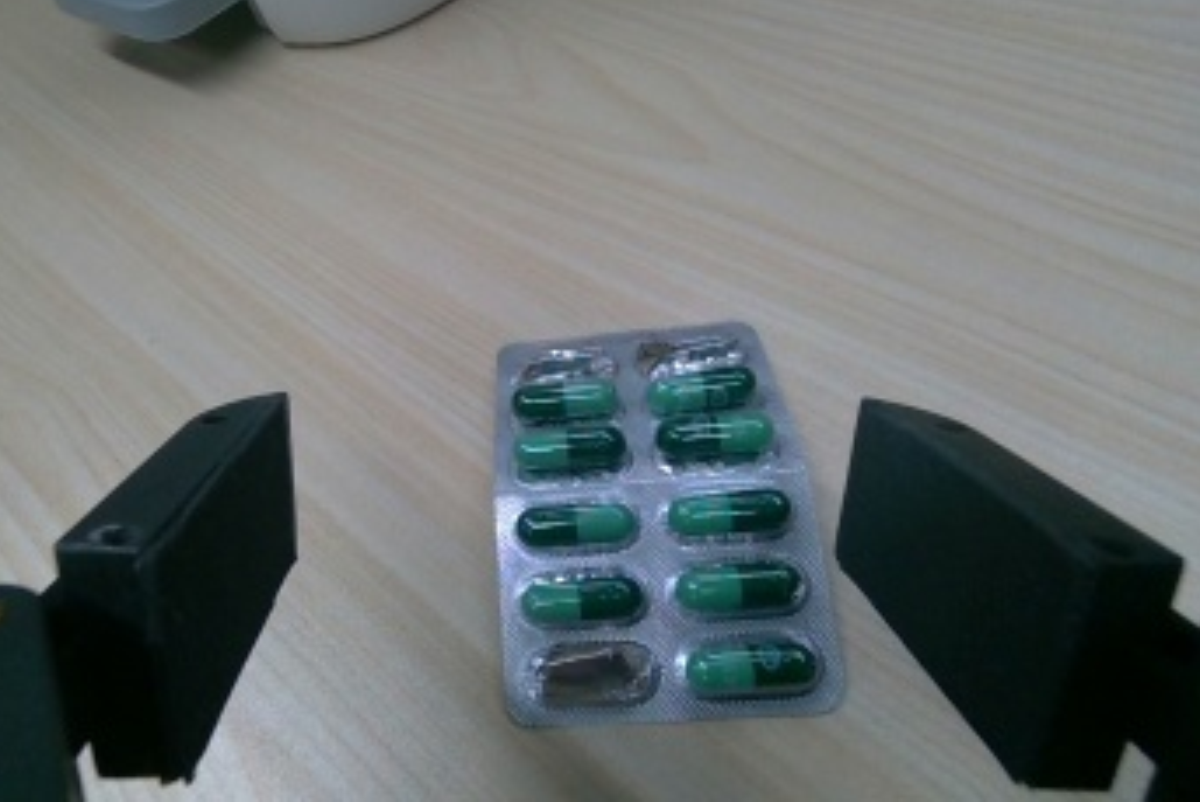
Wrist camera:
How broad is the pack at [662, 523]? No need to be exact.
Looks like 6 cm.

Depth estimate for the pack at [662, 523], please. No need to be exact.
About 14 cm.

